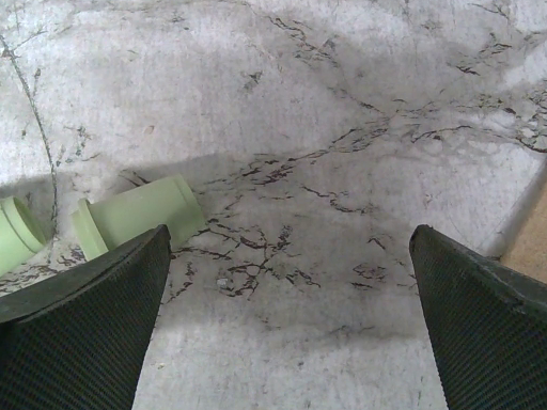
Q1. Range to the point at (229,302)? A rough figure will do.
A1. Approximately 0.18 m

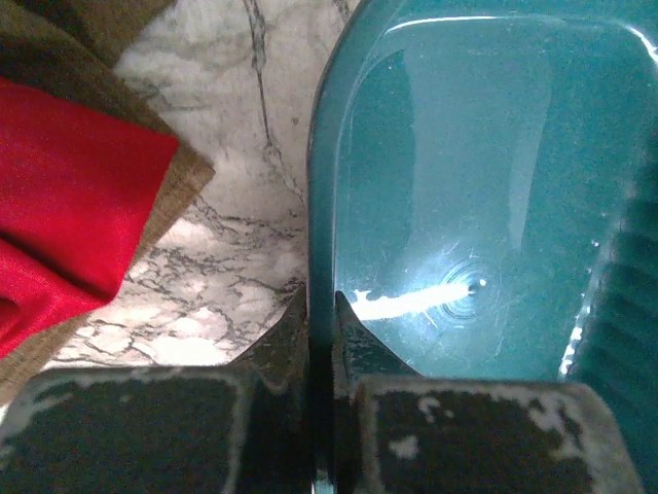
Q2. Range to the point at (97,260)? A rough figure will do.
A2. Approximately 0.16 m

